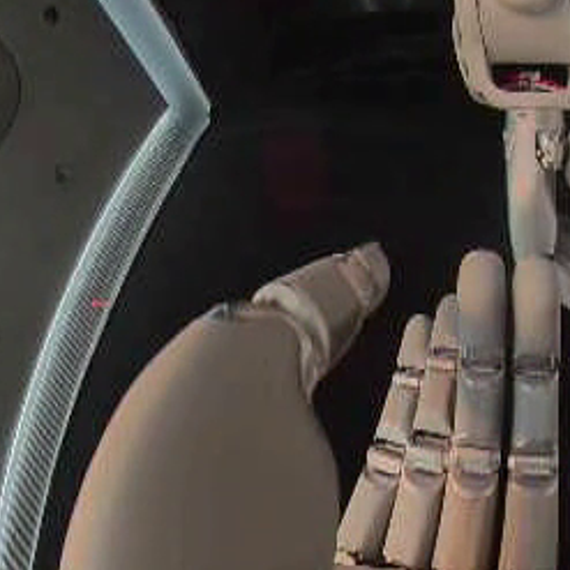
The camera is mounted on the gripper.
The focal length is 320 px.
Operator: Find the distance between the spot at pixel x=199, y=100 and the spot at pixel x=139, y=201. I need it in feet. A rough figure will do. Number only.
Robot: 2
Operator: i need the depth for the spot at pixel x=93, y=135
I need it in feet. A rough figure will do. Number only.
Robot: 4
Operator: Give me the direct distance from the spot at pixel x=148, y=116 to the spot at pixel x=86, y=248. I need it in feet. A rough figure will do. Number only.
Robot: 2
